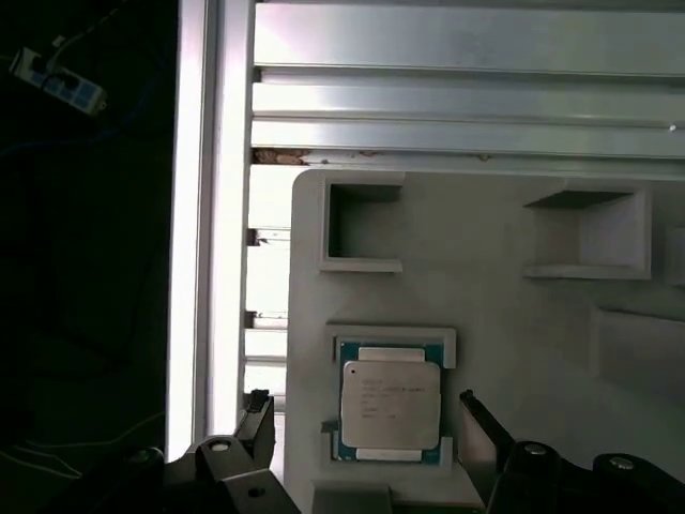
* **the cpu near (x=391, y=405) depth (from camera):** 183 mm
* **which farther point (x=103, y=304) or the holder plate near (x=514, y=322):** Point (x=103, y=304)
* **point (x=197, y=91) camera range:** 206 mm
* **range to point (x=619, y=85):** 204 mm
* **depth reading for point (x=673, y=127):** 203 mm
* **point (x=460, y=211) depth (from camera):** 198 mm
